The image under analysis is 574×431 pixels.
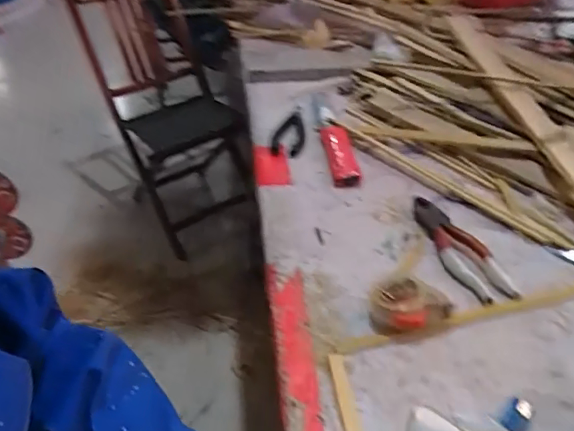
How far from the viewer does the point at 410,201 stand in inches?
26.40

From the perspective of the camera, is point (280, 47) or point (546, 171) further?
point (280, 47)

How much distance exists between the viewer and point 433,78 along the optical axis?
0.918 m

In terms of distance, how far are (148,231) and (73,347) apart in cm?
162.0

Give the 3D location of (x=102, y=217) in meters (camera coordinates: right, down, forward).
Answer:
(-0.711, 0.009, 2.042)

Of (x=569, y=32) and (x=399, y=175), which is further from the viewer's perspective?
(x=569, y=32)

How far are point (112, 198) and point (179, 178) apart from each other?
0.273m

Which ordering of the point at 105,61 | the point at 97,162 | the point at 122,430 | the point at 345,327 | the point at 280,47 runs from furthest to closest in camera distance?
the point at 97,162
the point at 105,61
the point at 280,47
the point at 345,327
the point at 122,430

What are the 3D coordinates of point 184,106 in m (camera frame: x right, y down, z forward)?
(-0.389, -0.413, 2.015)

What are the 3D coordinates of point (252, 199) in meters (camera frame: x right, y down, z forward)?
(-0.114, -0.054, 1.749)

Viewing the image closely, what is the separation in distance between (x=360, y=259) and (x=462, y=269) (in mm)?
109

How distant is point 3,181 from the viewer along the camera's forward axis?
1.468 meters

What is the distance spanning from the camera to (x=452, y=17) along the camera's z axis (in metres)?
1.079

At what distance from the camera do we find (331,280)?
0.569 metres

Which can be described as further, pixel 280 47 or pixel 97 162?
pixel 97 162

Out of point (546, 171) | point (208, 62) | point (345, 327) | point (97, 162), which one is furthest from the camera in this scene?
point (208, 62)

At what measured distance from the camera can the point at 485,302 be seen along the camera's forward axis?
1.758ft

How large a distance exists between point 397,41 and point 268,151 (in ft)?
1.420

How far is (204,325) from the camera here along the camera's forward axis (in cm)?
152.0

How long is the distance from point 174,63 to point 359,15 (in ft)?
4.987

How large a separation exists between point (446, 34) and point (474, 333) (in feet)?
2.403

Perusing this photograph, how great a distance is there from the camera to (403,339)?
498 mm

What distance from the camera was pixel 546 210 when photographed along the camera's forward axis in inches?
25.61
